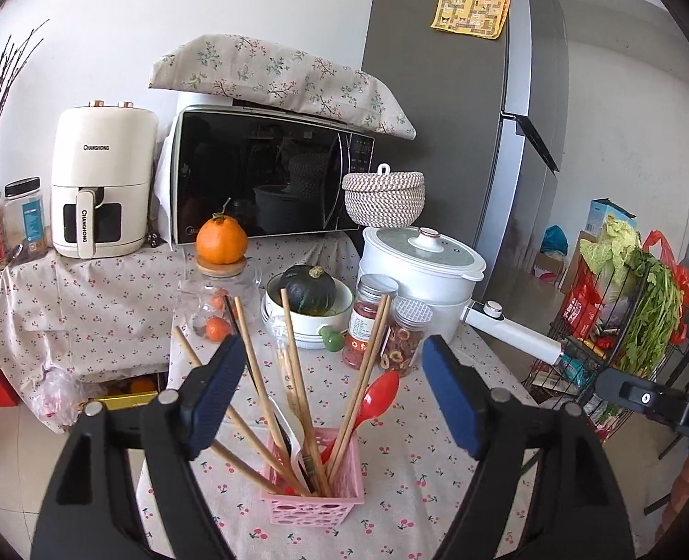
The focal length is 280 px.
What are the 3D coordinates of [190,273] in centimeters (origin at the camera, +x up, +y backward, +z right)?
(1.0, -50.9, -31.0)

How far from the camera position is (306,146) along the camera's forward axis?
1.714 feet

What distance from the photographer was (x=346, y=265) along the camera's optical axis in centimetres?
76.7

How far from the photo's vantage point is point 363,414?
21.3 cm

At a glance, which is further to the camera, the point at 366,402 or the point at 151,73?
the point at 151,73

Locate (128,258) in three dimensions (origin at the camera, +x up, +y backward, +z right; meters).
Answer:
(0.036, -0.425, -0.414)

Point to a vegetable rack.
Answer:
[630, 317]

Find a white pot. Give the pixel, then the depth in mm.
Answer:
[419,266], 401 mm

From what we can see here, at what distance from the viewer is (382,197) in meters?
0.483

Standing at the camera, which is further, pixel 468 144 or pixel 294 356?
pixel 468 144

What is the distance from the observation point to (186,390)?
0.073 meters

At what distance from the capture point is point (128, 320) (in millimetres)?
438

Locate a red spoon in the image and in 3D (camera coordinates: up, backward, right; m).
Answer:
(380, 392), at (-0.090, -0.212, 0.029)

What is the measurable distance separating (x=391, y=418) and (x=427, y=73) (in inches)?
33.35

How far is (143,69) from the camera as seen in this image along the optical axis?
421 millimetres

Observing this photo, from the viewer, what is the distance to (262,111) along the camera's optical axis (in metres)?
0.427

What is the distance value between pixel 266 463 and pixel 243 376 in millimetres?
207

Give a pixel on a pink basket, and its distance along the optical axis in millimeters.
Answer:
[316, 500], 158 millimeters

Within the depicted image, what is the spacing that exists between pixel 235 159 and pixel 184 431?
483mm

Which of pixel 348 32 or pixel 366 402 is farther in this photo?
pixel 348 32

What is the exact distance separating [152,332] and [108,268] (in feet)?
0.536

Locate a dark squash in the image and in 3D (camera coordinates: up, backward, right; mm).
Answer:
(309, 289), at (-16, -444, -56)
